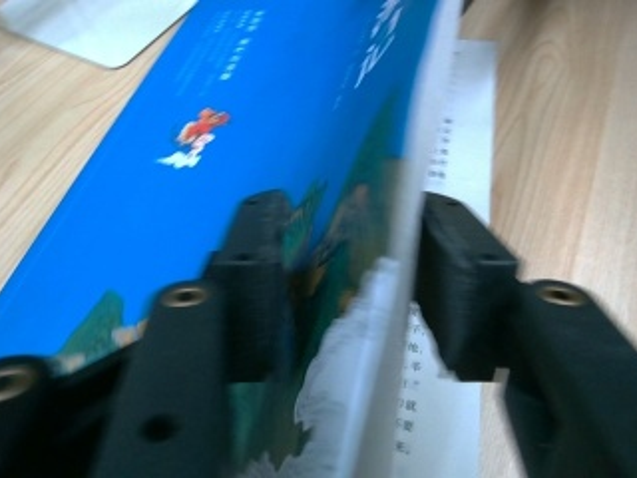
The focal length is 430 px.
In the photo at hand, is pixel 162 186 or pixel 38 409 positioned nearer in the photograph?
pixel 38 409

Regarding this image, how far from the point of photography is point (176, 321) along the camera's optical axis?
0.068m

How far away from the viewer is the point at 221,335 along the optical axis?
6.6cm

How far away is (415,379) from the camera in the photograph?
156mm

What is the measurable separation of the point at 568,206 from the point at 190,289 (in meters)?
0.177

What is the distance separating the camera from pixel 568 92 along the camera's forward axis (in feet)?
0.750

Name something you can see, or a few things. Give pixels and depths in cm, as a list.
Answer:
- blue book (227, 150): 18.2 cm

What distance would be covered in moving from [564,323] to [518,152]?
164mm

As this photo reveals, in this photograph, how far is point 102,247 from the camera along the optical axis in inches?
6.73

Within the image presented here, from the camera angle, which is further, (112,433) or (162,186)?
(162,186)

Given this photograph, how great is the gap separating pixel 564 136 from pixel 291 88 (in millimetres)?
136

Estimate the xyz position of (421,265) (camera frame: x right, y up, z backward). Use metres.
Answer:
(0.022, -0.006, -0.092)

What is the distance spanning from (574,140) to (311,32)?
0.456 ft

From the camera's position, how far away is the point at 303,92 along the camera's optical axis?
0.619 ft

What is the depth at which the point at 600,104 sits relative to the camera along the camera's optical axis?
0.728 ft

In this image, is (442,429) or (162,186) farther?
(162,186)

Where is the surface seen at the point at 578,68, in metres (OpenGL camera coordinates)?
(0.145, 0.095, -0.238)

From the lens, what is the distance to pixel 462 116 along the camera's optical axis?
0.225 meters
